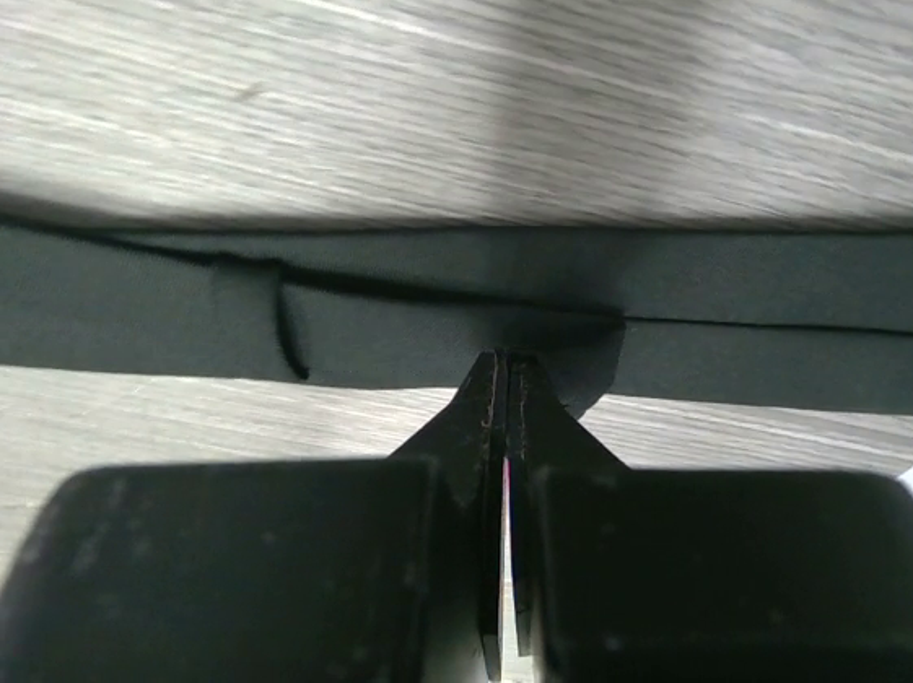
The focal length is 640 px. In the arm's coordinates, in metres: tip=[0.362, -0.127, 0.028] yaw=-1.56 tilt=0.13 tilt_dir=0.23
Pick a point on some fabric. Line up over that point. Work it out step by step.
Fabric: at (895, 324)
Going straight down, the gripper lands at: (513, 342)
Error right in the image ≈ 0.090 m
Error up in the image ≈ 0.010 m
Image right, in the arm's axes = (cos(yaw), sin(yaw)) = (cos(-1.56), sin(-1.56)) = (0.011, -1.000)
Image up, in the arm's axes = (-sin(yaw), cos(yaw)) = (1.000, 0.011)
Move = error right × image right + error up × image up = 0.090 × (0.011, -1.000) + 0.010 × (1.000, 0.011) = (0.011, -0.090) m
New position = tip + move = (0.362, -0.127) + (0.011, -0.090) = (0.373, -0.217) m
Distance to move = √(0.011² + (-0.090)²) = 0.091 m
Lined up already (within 0.02 m)? 0.091 ≥ 0.02, so no
